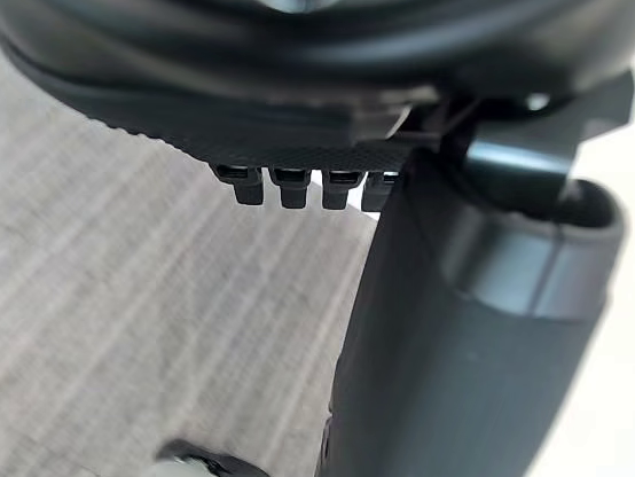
How much is the distance from the spot at (358, 244) to the spot at (40, 135), in m? No need to be exact.
=> 0.68 meters
What depth would a depth sensor at the camera report for the spot at (358, 244), in m? No need to be exact.
=> 0.79 meters from the camera.
Q: distance between the spot at (77, 398) and the spot at (191, 382), in m? No need to be exact.
=> That's roughly 0.17 meters.
Could you estimate how far the spot at (44, 267) is from the camera, in m? No need to be exact.
=> 0.59 meters.
depth of the spot at (191, 382)
[m] No need to be exact.
=> The camera is 0.59 meters from the spot at (191, 382).
Depth to the spot at (40, 135), please. [m] No need to be exact.
=> Somewhere near 0.67 meters.
What is the depth value of the spot at (250, 365), in m? No need to be exact.
=> Roughly 0.63 meters from the viewpoint.
